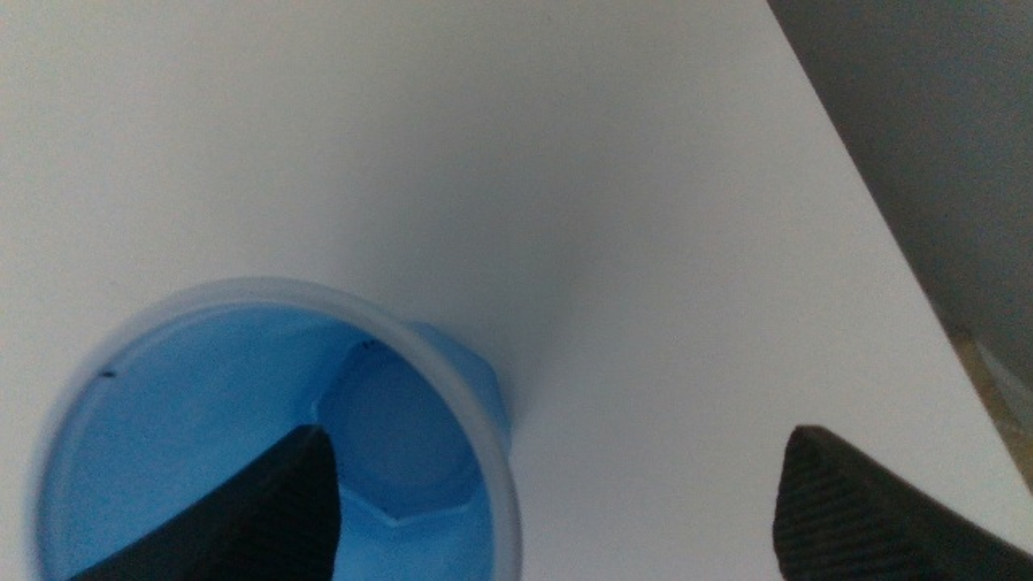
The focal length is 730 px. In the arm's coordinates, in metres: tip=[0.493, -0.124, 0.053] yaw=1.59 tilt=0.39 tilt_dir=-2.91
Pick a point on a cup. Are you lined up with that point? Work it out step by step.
Cup: at (192, 402)
Where the gripper would land: (560, 436)
Offset right in the picture ≈ -0.061 m
Offset up in the picture ≈ 0.014 m
Picture right, in the arm's axes = (cos(yaw), sin(yaw)) = (cos(1.59), sin(1.59)) = (-0.019, 1.000)
Picture up, in the arm's axes = (-sin(yaw), cos(yaw)) = (-1.000, -0.019)
Move = offset right × picture right + offset up × picture up = -0.061 × (-0.019, 1.000) + 0.014 × (-1.000, -0.019) = (-0.013, -0.061) m
New position = tip + move = (0.493, -0.124) + (-0.013, -0.061) = (0.480, -0.185) m
Distance to move = √((-0.013)² + (-0.061)²) = 0.062 m
Lined up (within 0.02 m)? 0.062 ≥ 0.02, so no
